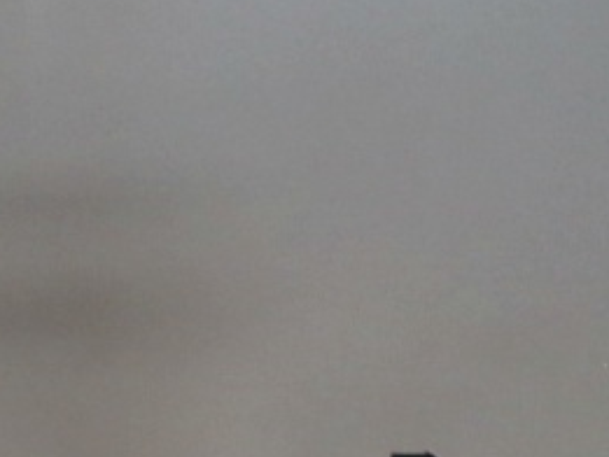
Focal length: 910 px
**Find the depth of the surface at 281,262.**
approximately 67.1 centimeters

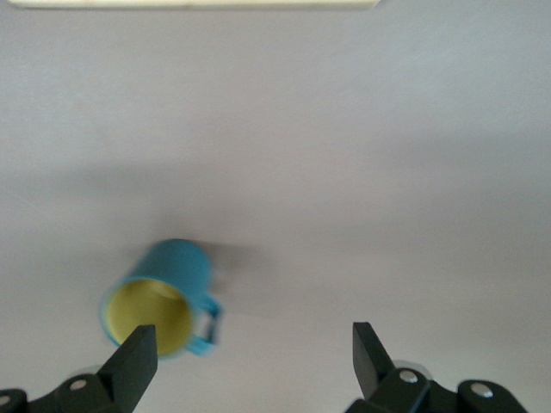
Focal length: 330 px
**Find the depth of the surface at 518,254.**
approximately 37.4 centimeters

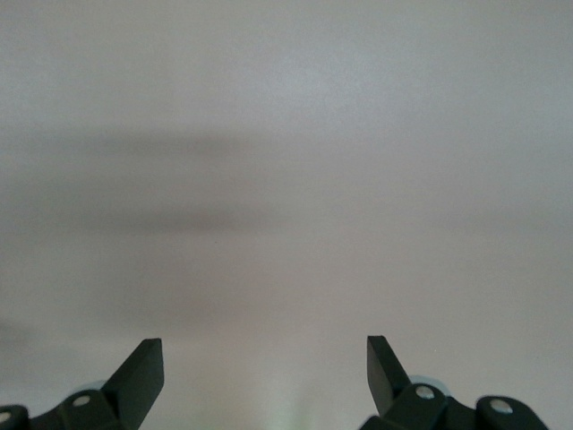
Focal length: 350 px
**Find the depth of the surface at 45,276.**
approximately 50.8 centimeters

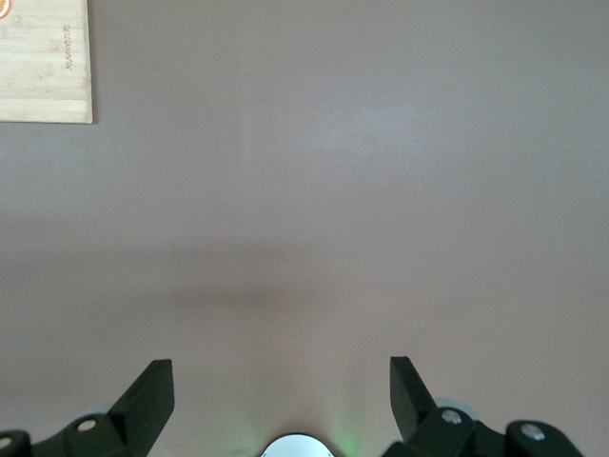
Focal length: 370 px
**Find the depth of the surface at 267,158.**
approximately 63.5 centimeters

